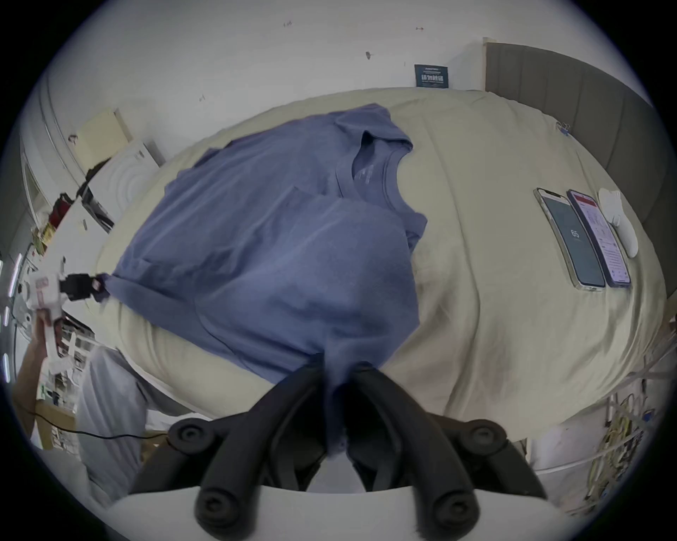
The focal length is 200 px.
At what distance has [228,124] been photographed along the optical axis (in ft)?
2.946

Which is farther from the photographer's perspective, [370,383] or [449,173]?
[449,173]

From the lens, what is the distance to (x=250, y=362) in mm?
146

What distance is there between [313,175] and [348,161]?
4.9 centimetres

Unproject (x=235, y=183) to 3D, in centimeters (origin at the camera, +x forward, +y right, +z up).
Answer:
(27.3, -16.6, 14.0)

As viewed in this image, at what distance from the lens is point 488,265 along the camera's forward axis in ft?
0.438

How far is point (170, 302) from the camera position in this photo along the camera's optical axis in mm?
194

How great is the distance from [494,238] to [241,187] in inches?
12.84

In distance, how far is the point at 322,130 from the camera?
299 mm

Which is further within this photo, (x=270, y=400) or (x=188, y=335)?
(x=188, y=335)

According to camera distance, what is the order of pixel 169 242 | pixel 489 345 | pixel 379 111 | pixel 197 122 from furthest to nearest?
pixel 197 122 → pixel 379 111 → pixel 169 242 → pixel 489 345

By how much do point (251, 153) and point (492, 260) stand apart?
407 mm

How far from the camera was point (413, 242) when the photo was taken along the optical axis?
0.159 meters

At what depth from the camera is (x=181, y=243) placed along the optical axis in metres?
0.235

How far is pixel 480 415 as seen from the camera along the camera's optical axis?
8.5cm

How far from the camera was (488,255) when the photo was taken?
13.8cm

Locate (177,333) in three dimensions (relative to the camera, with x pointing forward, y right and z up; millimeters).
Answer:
(177, -189, -74)

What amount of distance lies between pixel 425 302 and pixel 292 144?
1.061 feet

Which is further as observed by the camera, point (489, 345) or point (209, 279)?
point (209, 279)

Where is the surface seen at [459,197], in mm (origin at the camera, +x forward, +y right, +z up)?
(177, 127, 78)

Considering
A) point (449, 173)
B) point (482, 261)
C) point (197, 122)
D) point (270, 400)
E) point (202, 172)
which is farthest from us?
point (197, 122)

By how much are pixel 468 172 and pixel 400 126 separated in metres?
0.177

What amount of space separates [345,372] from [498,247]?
16.2cm
